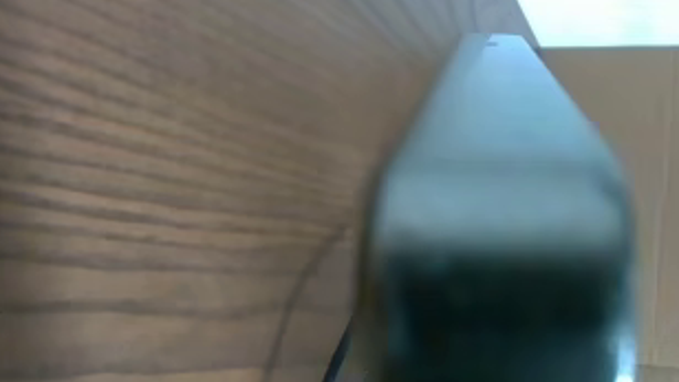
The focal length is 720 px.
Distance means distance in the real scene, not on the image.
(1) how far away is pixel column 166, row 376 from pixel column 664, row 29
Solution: 76.3 cm
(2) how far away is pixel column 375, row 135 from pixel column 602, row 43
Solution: 59.3 cm
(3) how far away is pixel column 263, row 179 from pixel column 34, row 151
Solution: 11.1 cm
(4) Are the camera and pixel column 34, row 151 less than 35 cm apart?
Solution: yep
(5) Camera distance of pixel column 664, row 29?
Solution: 81.0 cm
